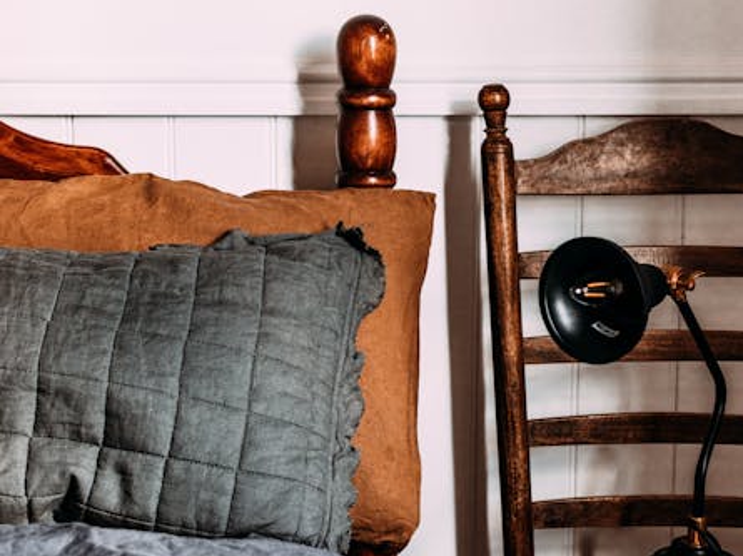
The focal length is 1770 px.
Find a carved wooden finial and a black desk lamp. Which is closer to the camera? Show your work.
Carved wooden finial: at (366, 102), depth: about 220.3 cm
Black desk lamp: at (606, 333), depth: about 194.4 cm
Depths: 194.4 < 220.3
Closer: black desk lamp
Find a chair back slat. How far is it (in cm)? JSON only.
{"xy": [667, 164], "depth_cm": 219.7}
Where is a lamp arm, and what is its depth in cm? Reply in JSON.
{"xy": [717, 399], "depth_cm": 194.9}
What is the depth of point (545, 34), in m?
2.296
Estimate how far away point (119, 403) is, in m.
1.893
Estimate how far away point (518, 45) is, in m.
2.302
